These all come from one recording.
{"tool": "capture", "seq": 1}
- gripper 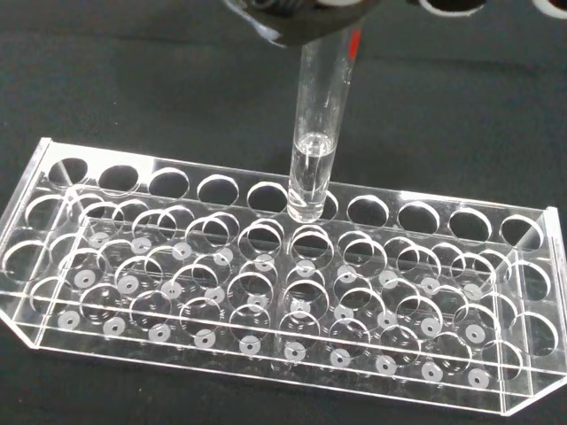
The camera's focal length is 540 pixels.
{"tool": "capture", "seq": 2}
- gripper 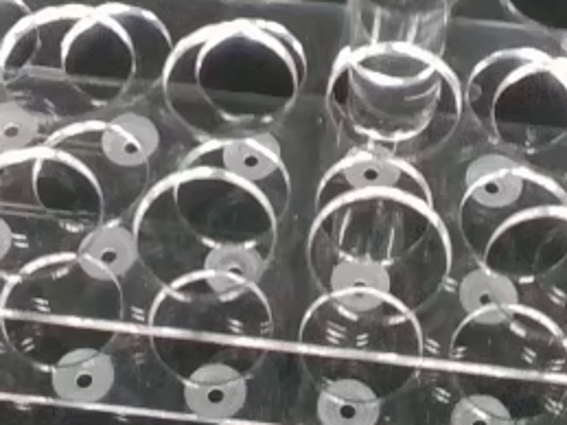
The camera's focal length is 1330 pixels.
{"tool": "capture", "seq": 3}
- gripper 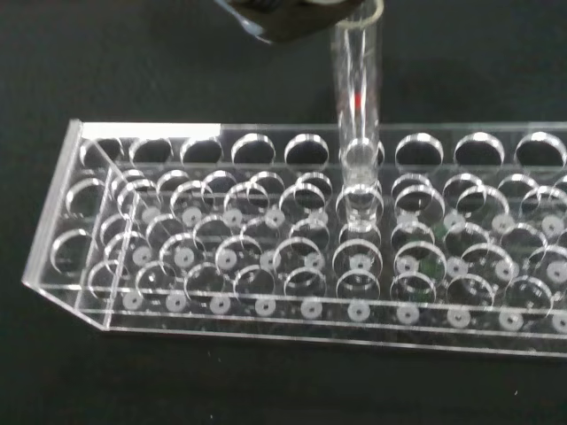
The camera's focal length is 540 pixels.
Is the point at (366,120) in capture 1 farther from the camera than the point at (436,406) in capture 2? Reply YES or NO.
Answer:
YES
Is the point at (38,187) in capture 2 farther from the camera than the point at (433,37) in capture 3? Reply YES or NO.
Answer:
NO
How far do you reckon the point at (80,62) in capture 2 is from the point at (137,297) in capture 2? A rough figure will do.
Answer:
~5 cm
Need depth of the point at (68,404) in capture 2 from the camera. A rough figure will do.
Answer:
~24 cm
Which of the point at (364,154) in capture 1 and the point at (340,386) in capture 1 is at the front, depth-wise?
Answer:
the point at (340,386) in capture 1
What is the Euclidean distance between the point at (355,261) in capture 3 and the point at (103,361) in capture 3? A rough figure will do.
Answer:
~14 cm
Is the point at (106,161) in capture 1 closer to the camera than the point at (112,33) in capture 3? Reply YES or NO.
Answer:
YES
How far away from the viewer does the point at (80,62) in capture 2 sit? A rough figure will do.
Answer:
~25 cm
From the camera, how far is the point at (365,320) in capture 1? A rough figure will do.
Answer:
~29 cm
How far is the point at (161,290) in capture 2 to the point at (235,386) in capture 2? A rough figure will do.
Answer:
~2 cm
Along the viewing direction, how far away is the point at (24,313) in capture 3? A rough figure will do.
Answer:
~29 cm
